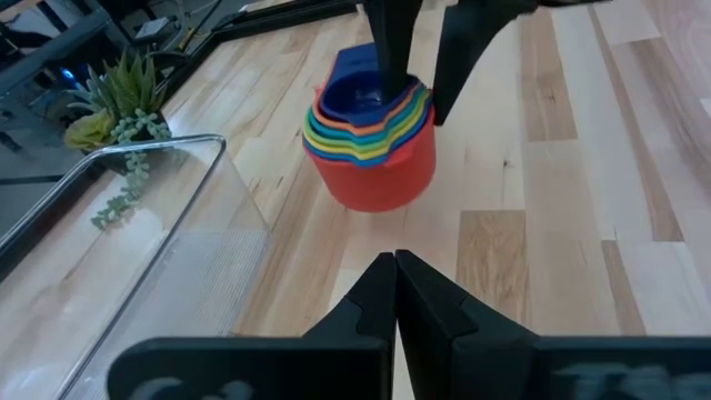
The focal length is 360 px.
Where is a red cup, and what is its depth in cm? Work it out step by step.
Position in the image: (373, 189)
Endpoints: (327, 186), (435, 151)
Size in pixels = sqrt((435 - 327)**2 + (186 - 151)**2) = 114 px
Physical size ~ 6.9 cm
Depth = focal length * physical size / size in pixels = 360 * 6.9 / 114 = 21.8 cm
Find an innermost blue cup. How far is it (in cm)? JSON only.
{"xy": [351, 105], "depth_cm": 21.9}
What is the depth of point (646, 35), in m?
0.346
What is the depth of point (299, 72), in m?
0.512
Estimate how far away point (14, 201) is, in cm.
234.9
